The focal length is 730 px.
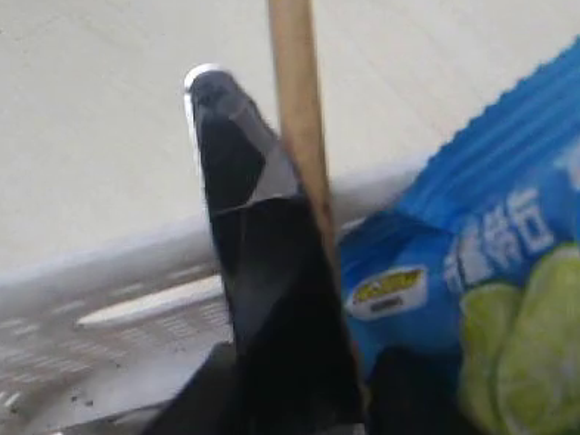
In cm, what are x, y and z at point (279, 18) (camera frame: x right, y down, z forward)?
(-0.3, -5.9, 21.4)

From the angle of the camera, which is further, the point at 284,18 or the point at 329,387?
the point at 284,18

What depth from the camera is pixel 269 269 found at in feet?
0.34

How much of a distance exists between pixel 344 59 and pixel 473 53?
0.04 meters

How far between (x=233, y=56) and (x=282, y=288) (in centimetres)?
12.1

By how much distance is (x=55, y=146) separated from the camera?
205 millimetres

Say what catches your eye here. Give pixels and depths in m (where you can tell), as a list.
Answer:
- steel knife (266, 248): 0.105 m
- wooden chopstick (291, 40)

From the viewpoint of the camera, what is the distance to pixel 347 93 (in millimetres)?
210

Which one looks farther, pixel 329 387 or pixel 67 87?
pixel 67 87

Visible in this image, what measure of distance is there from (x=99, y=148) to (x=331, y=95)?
67 millimetres

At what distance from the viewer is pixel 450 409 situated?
0.309 feet

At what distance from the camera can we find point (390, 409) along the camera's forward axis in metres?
0.10

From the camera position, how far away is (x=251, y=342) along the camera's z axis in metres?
0.10

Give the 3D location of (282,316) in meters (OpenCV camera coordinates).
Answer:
(-0.001, 0.014, 0.105)

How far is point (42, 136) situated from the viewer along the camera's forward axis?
0.20 metres

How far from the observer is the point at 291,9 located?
0.704ft

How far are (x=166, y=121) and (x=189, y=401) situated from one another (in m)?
0.12
